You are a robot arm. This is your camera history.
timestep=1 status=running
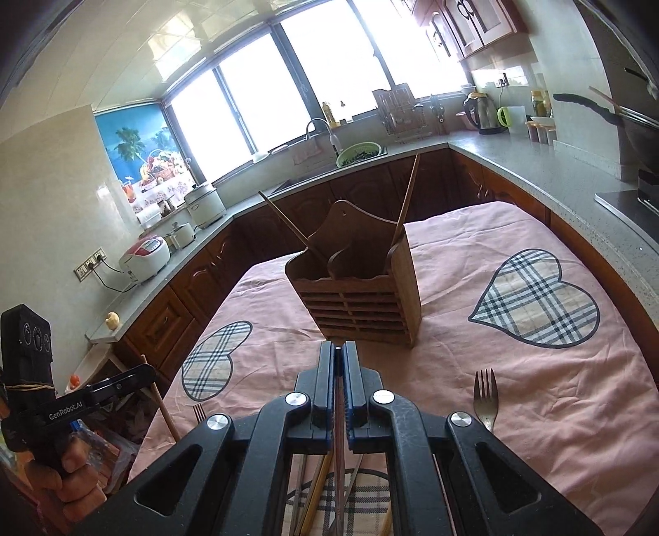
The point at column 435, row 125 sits 5 ft from the camera.
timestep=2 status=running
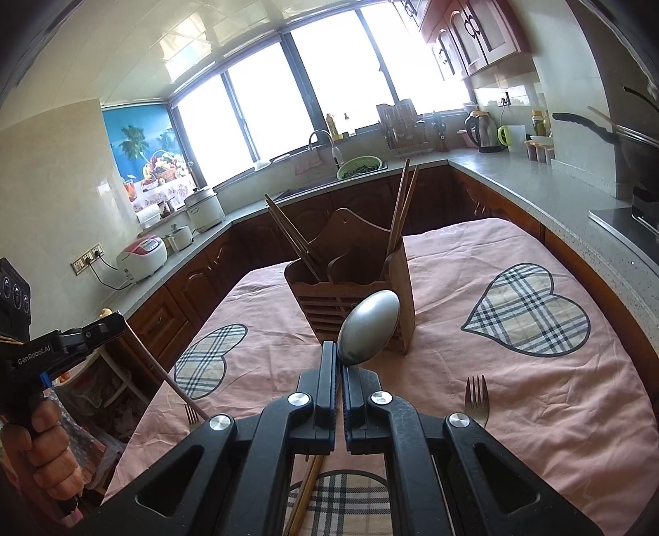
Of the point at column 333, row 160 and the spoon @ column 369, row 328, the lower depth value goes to the spoon @ column 369, row 328.
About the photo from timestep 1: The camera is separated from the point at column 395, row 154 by 4 ft.
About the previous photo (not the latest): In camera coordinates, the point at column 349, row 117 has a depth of 6 ft.
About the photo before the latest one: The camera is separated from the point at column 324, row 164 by 6 ft.
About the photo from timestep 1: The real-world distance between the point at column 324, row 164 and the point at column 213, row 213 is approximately 3 ft.
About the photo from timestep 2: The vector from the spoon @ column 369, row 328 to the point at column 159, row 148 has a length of 8 ft.
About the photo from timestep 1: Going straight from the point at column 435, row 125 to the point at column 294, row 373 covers 6 ft.
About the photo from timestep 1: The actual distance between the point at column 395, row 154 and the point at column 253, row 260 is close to 4 ft.
